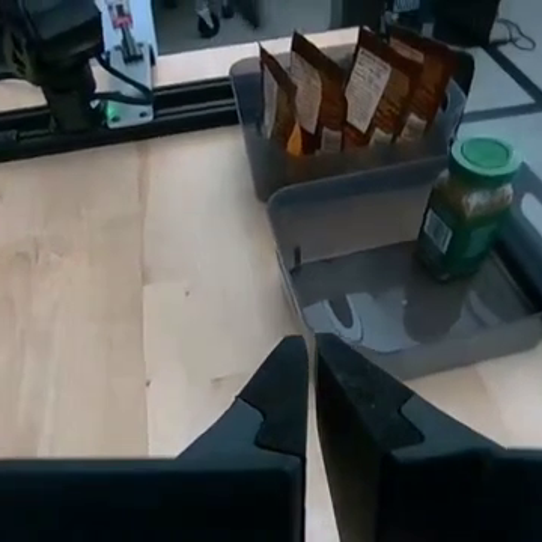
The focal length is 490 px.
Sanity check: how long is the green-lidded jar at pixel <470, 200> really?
113 millimeters
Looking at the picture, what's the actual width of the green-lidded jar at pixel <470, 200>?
53 millimeters
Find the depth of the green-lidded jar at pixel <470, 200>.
331 millimeters
